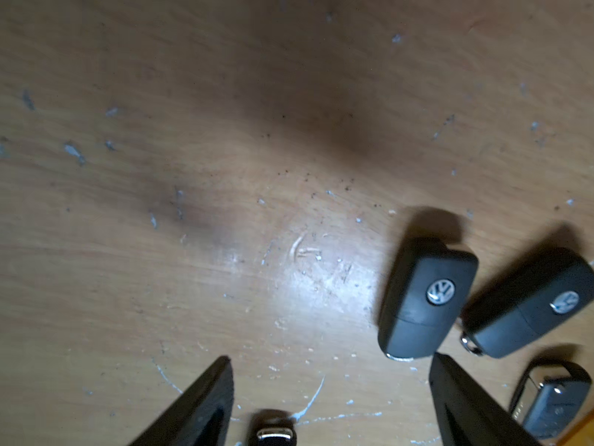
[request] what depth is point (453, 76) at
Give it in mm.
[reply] Roughly 86 millimetres
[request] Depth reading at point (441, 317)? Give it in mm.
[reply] Roughly 110 millimetres
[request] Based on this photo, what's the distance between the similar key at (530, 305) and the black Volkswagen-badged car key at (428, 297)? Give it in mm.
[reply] Roughly 55 millimetres
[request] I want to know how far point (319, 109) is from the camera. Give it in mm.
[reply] Roughly 93 millimetres
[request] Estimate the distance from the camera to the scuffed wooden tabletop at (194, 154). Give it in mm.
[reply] Roughly 102 millimetres
